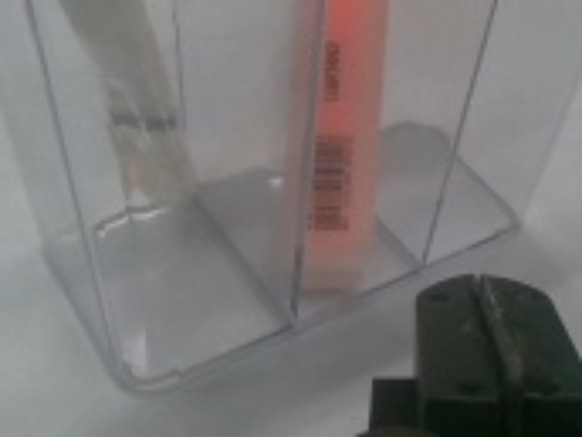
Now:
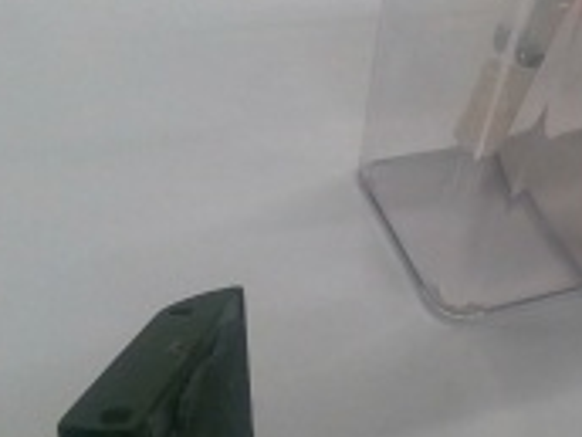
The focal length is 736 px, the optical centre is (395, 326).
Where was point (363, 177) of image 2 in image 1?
[48, 251]
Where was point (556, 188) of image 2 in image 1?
[199, 247]
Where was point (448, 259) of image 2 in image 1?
[117, 334]
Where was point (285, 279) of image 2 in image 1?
out of view
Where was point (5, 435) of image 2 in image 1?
out of view
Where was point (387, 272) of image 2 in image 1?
[76, 351]
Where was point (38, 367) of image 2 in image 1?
out of view
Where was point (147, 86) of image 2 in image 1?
out of view
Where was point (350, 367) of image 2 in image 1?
out of view
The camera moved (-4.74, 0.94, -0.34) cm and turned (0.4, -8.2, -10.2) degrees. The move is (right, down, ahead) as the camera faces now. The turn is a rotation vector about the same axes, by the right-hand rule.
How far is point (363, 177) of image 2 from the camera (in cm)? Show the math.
Match in image 1: (48, 251)
Lens distortion: small
With the camera's turn undone = (48, 251) rotated by (-0.4, 8.2, 10.2) degrees = (186, 212)
Parallax in x = 186 - 363 = -177 px
Pixels from centre = 186 - 395 = -209 px
Depth = (focal length · move right - pixels from centre · move ahead) / parallax = (736 · (-4.74) - (-209) · (-0.34)) / (-177) = (-3488.64 - 71.06) / (-177) = -3559.7 / (-177) = 20.1 cm
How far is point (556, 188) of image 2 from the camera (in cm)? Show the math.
Match in image 1: (199, 247)
Lens distortion: small
With the camera's turn undone = (199, 247) rotated by (-0.4, 8.2, 10.2) degrees = (324, 231)
Parallax in x = 324 - 556 = -232 px
Pixels from centre = 324 - 395 = -71 px
Depth = (focal length · move right - pixels from centre · move ahead) / parallax = (736 · (-4.74) - (-71) · (-0.34)) / (-232) = (-3488.64 - 24.14) / (-232) = -3512.78 / (-232) = 15.1 cm
